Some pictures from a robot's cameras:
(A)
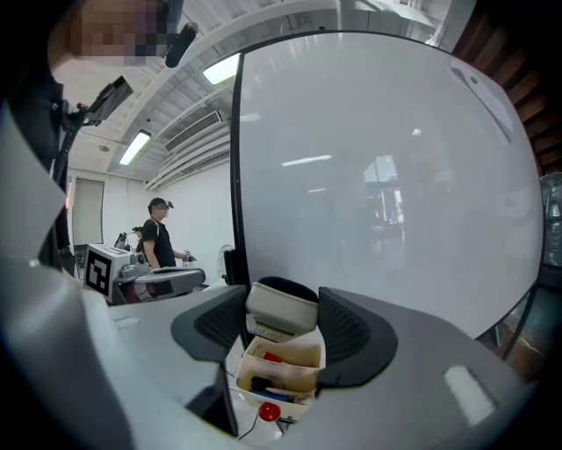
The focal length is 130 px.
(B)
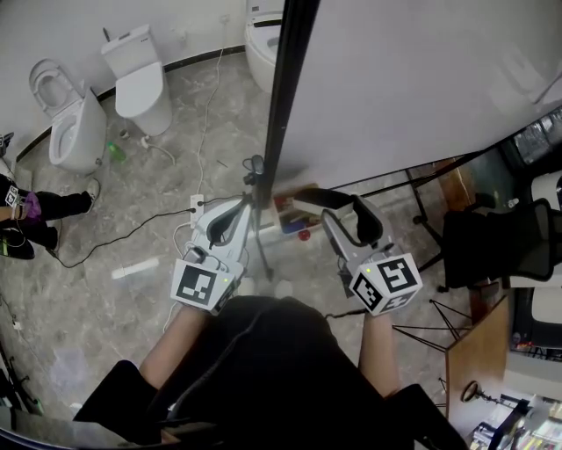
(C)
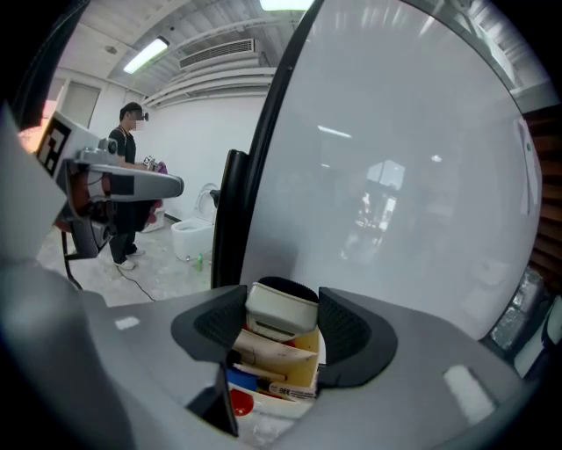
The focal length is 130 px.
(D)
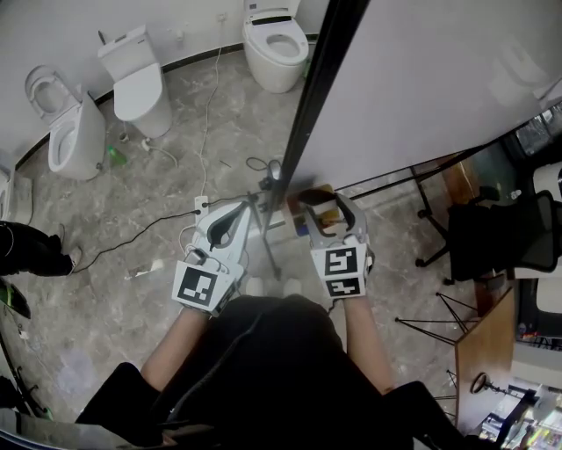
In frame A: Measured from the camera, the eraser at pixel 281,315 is 8 centimetres away.
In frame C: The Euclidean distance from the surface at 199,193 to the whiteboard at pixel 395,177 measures 245 centimetres.
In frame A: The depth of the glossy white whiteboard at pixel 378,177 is 16 centimetres.
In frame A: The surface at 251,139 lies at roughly 21 centimetres from the camera.
